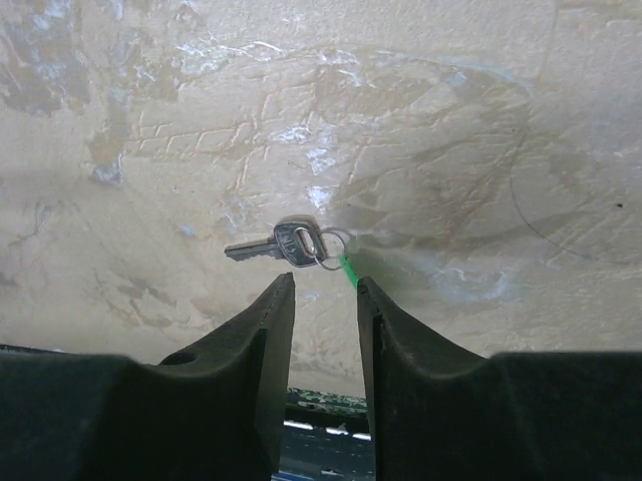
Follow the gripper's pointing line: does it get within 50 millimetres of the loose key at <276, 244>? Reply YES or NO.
YES.
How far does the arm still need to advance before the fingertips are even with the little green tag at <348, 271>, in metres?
Around 0.021 metres.
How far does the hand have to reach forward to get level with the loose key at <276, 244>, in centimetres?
Around 3.4 centimetres.
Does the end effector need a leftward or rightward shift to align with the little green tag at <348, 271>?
Right.
